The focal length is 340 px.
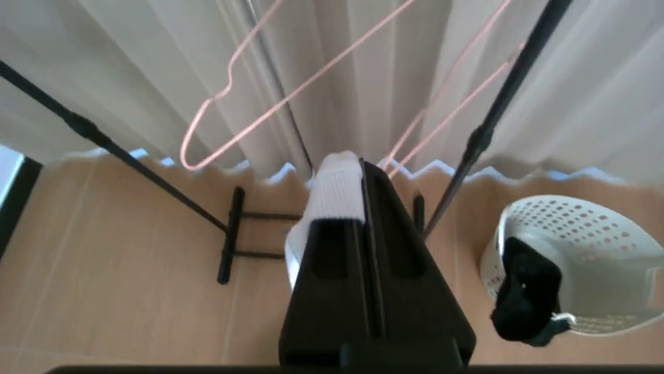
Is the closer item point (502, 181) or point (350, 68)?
point (350, 68)

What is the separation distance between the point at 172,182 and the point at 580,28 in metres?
1.546

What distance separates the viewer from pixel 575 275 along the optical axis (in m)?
1.129

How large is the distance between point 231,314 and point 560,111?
1.269m

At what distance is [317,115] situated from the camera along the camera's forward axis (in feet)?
3.313

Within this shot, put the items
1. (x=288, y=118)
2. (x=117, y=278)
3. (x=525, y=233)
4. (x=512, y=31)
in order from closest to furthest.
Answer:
(x=512, y=31) < (x=288, y=118) < (x=525, y=233) < (x=117, y=278)

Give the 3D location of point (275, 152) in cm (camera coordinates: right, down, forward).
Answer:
(-21.0, -13.2, 127.8)

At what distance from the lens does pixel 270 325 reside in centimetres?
124.5

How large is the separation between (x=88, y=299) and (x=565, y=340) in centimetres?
180.7

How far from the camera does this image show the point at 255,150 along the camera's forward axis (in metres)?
1.200

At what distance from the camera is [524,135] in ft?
3.423

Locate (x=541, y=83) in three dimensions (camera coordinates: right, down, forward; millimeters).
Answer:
(504, -248, 804)

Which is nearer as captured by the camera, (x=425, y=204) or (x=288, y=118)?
(x=288, y=118)

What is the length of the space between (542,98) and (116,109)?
4.228 feet

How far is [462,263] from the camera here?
4.125 feet

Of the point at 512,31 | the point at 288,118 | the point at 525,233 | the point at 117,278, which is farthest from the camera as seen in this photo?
the point at 117,278

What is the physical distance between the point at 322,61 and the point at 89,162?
1.472 metres

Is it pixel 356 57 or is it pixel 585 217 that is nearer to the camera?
pixel 356 57

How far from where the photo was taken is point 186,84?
3.073ft

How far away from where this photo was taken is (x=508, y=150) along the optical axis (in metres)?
1.149

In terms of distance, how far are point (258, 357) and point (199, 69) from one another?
0.982 m

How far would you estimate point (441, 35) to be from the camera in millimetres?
690

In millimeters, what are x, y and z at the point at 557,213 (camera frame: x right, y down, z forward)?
(700, 81, 1034)
